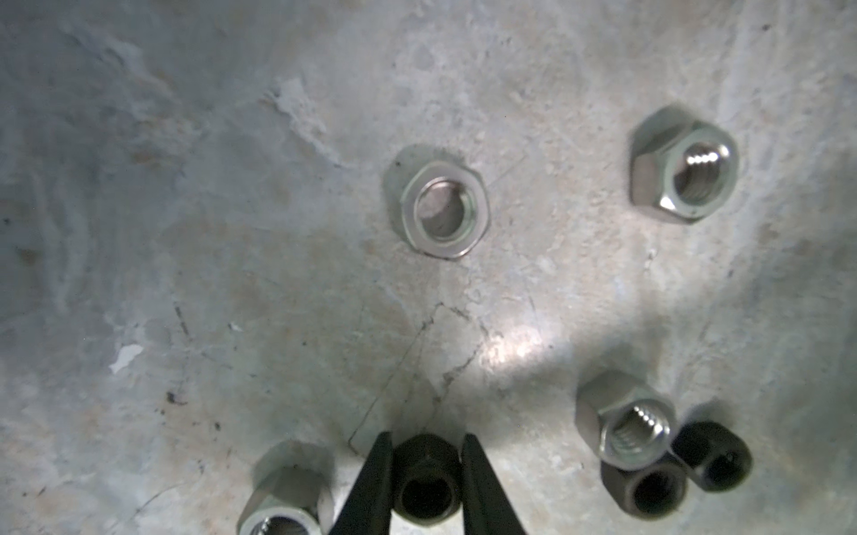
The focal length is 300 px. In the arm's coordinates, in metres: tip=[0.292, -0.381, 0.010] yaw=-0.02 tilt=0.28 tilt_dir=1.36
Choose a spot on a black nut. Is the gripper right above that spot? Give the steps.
Black nut: at (427, 482)
Going straight down, the gripper lands at: (420, 447)
Offset right in the picture: about 0.001 m
Offset up in the picture: about -0.007 m
Picture right, in the arm's axes = (cos(yaw), sin(yaw)) = (cos(-0.02), sin(-0.02)) = (1.000, -0.020)
Picture up, in the arm's axes = (-sin(yaw), cos(yaw)) = (0.020, 1.000)
Move = offset right * picture right + offset up * picture up = 0.001 * (1.000, -0.020) + (-0.007) * (0.020, 1.000) = (0.001, -0.007) m
Target = tip + move = (0.292, -0.381) + (0.001, -0.007) = (0.293, -0.388) m
Distance to move = sqrt(0.001^2 + (-0.007)^2) = 0.007 m
Lined up (within 0.02 m)? 0.007 < 0.02, so yes
